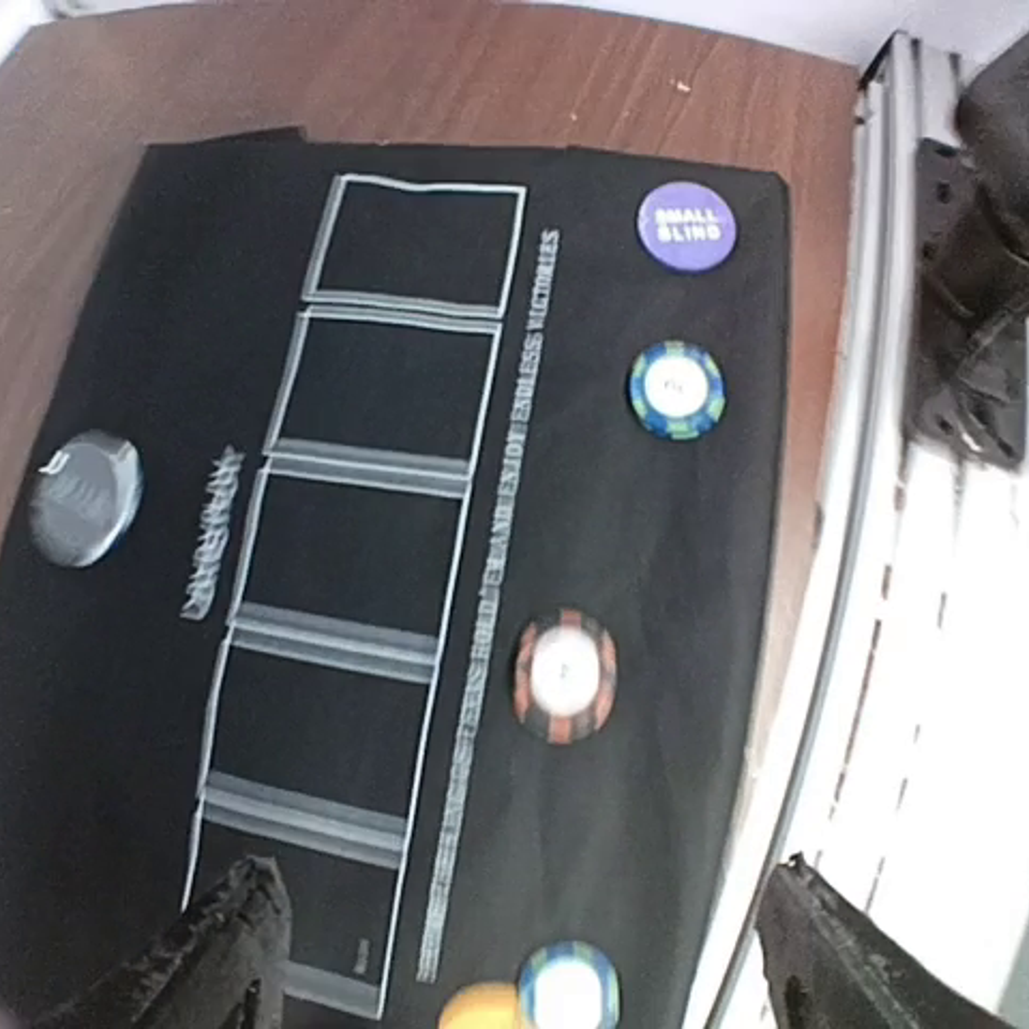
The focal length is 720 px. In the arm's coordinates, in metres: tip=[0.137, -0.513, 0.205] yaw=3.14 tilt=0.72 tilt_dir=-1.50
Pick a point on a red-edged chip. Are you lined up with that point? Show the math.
Red-edged chip: at (564, 676)
Where the gripper would land if lowered vertically: (559, 800)
Error right in the image ≈ 0.003 m
Error up in the image ≈ 0.050 m
Image right, in the arm's axes = (cos(yaw), sin(yaw)) = (cos(3.14), sin(3.14)) = (-1.000, 0.002)
Image up, in the arm's axes = (-sin(yaw), cos(yaw)) = (-0.002, -1.000)
Move = error right × image right + error up × image up = 0.003 × (-1.000, 0.002) + 0.050 × (-0.002, -1.000) = (-0.003, -0.050) m
New position = tip + move = (0.137, -0.513) + (-0.003, -0.050) = (0.134, -0.563) m
Distance to move = √((-0.003)² + (-0.050)²) = 0.050 m
Lined up (within 0.02 m)? 0.050 ≥ 0.02, so no
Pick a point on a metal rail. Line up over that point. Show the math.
Metal rail: at (882, 537)
Where the gripper would land if lowered vertically: (559, 800)
Error right in the image ≈ 0.144 m
Error up in the image ≈ 0.103 m
Image right, in the arm's axes = (cos(yaw), sin(yaw)) = (cos(3.14), sin(3.14)) = (-1.000, 0.002)
Image up, in the arm's axes = (-sin(yaw), cos(yaw)) = (-0.002, -1.000)
Move = error right × image right + error up × image up = 0.144 × (-1.000, 0.002) + 0.103 × (-0.002, -1.000) = (-0.144, -0.103) m
New position = tip + move = (0.137, -0.513) + (-0.144, -0.103) = (-0.007, -0.616) m
Distance to move = √((-0.144)² + (-0.103)²) = 0.177 m
Already lined up (within 0.02 m)? 0.177 ≥ 0.02, so no
